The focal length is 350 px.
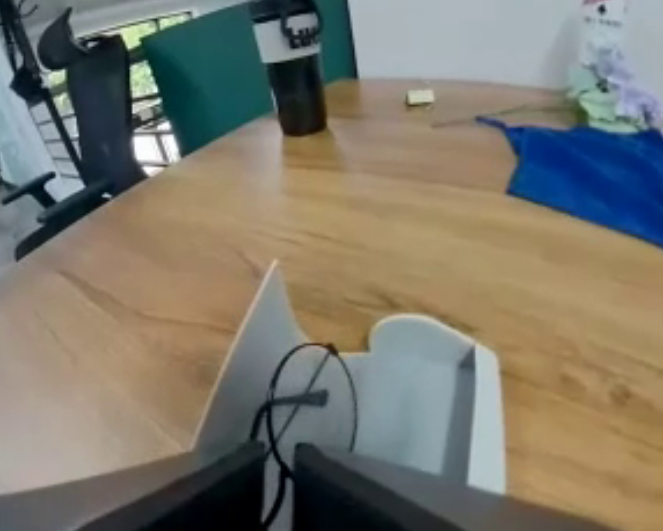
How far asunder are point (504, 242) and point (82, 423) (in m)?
0.29

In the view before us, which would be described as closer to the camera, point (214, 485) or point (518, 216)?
point (214, 485)

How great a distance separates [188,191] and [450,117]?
363mm

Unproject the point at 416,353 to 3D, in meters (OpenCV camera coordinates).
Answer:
(0.041, 0.041, 0.164)

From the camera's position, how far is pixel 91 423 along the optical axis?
151 millimetres

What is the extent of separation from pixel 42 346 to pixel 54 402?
62 millimetres

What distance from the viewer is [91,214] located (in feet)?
1.20

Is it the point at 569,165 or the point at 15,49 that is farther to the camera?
the point at 15,49

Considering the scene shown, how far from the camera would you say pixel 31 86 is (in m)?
1.21

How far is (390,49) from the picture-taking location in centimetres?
68.4

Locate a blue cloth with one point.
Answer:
(613, 193)

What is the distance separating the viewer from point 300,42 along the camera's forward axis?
0.39 m

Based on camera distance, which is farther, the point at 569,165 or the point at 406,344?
the point at 569,165

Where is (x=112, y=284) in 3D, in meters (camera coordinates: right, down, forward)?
(-0.177, 0.014, 0.248)

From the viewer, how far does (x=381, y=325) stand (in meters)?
0.16

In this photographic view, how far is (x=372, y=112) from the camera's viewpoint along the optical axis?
20.45 inches

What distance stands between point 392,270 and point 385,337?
0.07 m

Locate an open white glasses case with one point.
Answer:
(434, 402)

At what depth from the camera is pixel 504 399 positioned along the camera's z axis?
0.497ft

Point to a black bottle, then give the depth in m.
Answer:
(290, 54), 0.393 m
